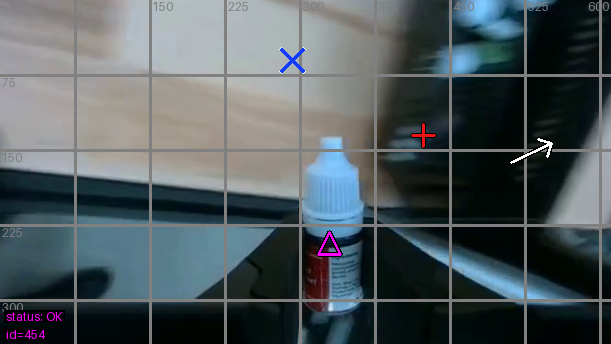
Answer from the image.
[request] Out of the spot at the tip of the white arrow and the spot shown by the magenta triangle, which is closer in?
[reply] the spot shown by the magenta triangle
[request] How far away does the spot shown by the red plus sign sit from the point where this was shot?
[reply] around 0.200m
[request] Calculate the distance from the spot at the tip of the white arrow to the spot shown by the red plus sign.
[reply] around 0.075m
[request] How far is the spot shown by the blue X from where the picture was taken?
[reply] around 0.177m
